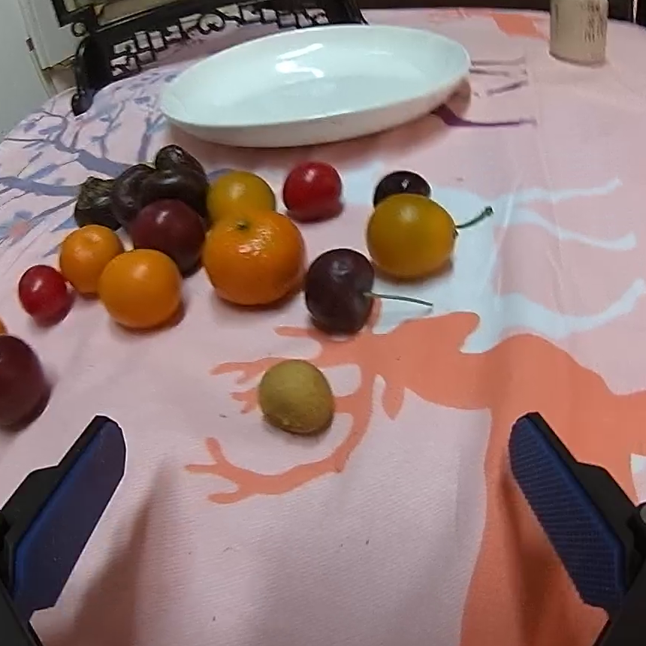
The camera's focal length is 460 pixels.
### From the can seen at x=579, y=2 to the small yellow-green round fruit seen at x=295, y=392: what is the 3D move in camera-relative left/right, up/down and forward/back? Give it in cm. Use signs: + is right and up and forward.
[-26.7, -31.9, -19.7]

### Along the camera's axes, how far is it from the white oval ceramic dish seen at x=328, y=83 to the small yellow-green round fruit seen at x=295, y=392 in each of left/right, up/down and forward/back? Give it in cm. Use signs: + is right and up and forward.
[-1.5, -21.6, -23.9]

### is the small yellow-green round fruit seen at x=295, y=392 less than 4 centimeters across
Yes.

